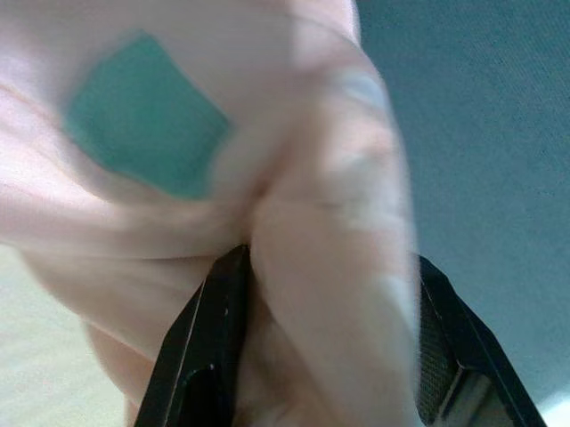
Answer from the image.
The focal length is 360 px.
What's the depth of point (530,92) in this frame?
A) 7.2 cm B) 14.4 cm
B
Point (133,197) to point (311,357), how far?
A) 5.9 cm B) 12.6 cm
A
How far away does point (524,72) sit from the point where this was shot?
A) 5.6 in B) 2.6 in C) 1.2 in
A
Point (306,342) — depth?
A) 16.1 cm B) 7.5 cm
B
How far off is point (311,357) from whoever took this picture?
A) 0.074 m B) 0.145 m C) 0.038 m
A
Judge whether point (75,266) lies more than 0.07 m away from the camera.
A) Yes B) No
A
